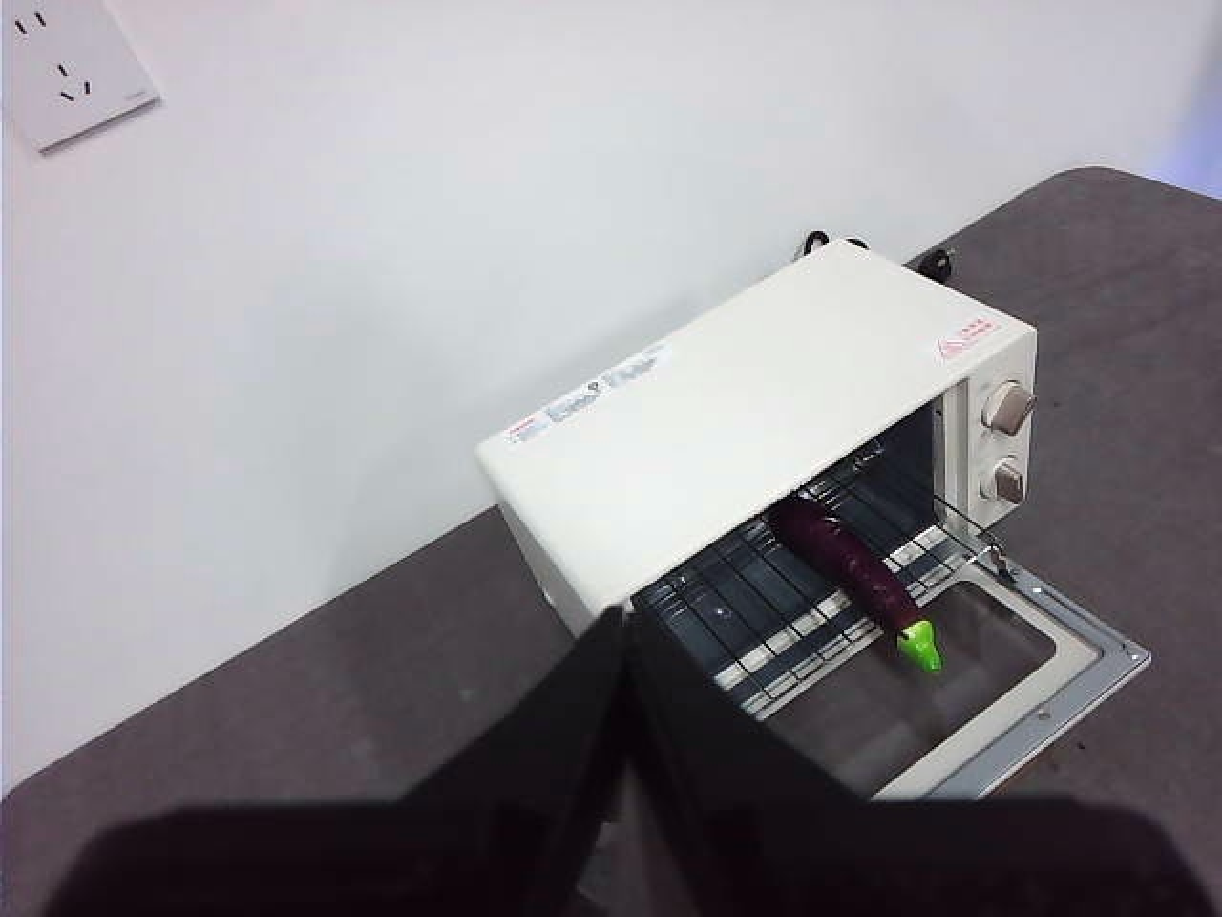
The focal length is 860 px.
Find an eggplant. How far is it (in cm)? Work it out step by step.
Location: (804, 524)
Endpoints: (848, 595), (881, 558)
Size in the image = √((881 - 848)² + (595 - 558)²) = 50 px
Real size ≈ 3.4 cm
Depth = focal length · real size / size in the image = 860 · 3.4 / 50 = 58.5 cm
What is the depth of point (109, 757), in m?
0.82
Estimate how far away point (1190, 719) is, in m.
0.58
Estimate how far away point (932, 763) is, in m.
0.56
